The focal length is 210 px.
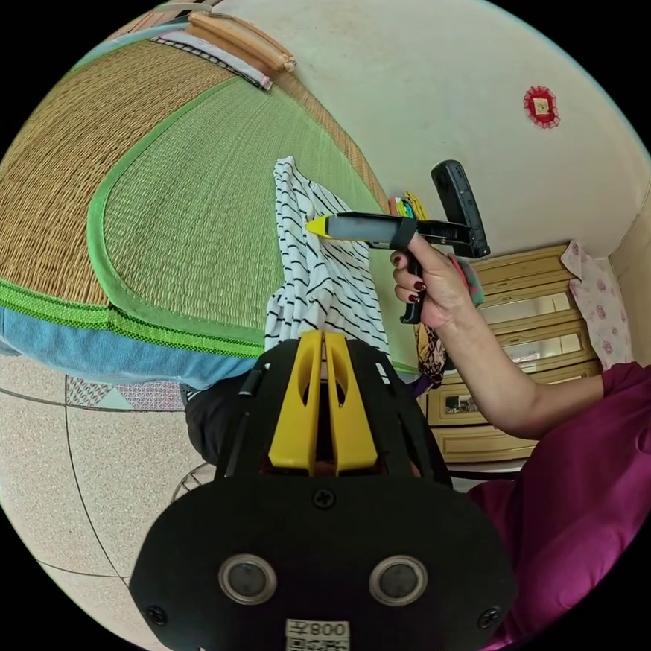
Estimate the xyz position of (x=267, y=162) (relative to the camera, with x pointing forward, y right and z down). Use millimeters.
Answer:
(260, -87, -250)

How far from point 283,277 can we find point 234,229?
0.257ft

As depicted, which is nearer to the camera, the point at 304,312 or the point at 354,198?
the point at 304,312

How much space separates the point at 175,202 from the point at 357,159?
834 mm

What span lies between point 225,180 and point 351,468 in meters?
0.276

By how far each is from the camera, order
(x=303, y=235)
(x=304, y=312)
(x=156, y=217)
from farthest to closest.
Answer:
(x=303, y=235)
(x=304, y=312)
(x=156, y=217)

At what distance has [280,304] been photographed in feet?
0.685

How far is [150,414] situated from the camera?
0.427 m

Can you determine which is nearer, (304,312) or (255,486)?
(255,486)

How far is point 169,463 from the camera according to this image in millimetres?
423

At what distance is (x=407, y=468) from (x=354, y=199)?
2.090 ft

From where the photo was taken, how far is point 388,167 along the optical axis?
2.765 feet

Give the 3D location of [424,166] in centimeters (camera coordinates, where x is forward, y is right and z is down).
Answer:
(80.8, 49.2, -80.0)

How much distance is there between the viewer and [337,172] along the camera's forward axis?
0.482m

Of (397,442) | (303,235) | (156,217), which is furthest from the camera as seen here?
(303,235)

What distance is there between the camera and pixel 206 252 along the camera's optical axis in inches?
6.35

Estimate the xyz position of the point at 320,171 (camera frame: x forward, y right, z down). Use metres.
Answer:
(0.403, -0.010, -0.347)

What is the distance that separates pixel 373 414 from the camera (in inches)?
2.89

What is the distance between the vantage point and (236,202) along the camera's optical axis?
20.0cm

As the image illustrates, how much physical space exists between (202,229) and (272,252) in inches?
3.47

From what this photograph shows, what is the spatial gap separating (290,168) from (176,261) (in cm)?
23.5

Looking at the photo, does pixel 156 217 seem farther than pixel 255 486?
Yes

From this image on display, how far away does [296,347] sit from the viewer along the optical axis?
109 millimetres
